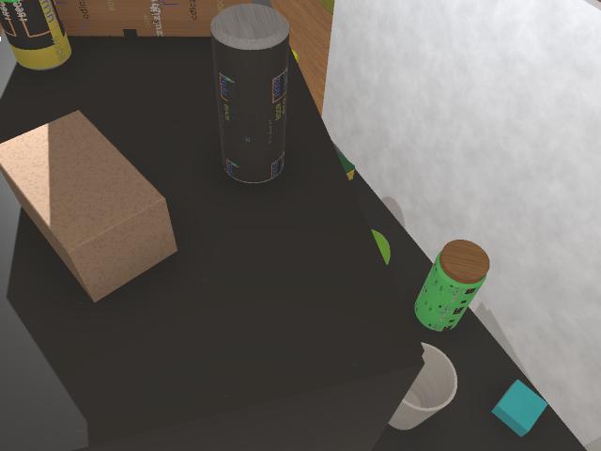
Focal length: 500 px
Q1. Can you tell how far the point at (197, 382) is from the camera?
A1. 31.7 centimetres

Q2. How far from the box located at (88, 202) is the can located at (251, 89)?
A2. 13.2 centimetres

Q3. How far is the jar located at (452, 285) from the block located at (519, 408)?
A3. 17.4 centimetres

Q4. Estimate the camera's range to the can located at (251, 89).
A4. 34.6 centimetres

